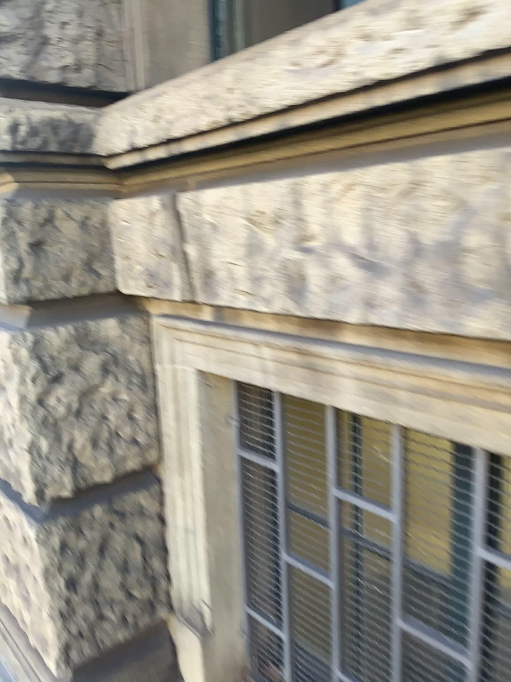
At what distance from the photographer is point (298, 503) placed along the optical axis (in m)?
1.43

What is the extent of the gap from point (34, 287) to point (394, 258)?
92cm

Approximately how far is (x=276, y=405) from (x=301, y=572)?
45cm

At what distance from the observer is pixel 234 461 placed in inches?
62.8

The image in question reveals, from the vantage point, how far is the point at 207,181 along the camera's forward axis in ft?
4.00

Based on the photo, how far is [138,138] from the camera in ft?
4.20

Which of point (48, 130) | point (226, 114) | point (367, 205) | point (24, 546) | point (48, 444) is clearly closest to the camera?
point (367, 205)

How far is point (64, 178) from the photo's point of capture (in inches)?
57.4

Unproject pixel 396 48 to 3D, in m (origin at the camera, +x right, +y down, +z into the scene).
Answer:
(0.19, -0.38, 0.75)

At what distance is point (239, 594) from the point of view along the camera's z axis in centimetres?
167

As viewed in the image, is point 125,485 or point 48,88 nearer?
point 48,88

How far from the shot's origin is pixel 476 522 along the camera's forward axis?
1028 millimetres

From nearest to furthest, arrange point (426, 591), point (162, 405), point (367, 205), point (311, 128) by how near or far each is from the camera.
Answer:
point (367, 205) → point (311, 128) → point (426, 591) → point (162, 405)

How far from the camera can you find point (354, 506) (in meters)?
1.31

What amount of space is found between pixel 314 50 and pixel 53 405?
1.04 metres

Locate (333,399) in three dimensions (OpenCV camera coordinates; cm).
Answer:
(15, 13, 110)

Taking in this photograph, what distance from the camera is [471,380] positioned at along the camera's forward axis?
0.83 metres

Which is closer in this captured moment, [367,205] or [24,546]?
[367,205]

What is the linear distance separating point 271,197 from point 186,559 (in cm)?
110

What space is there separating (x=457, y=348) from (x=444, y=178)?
26 centimetres

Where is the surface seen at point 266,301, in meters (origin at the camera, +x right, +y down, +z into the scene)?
(0.02, -0.06, 1.08)

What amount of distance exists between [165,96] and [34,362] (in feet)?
2.31

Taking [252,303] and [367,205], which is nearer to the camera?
[367,205]
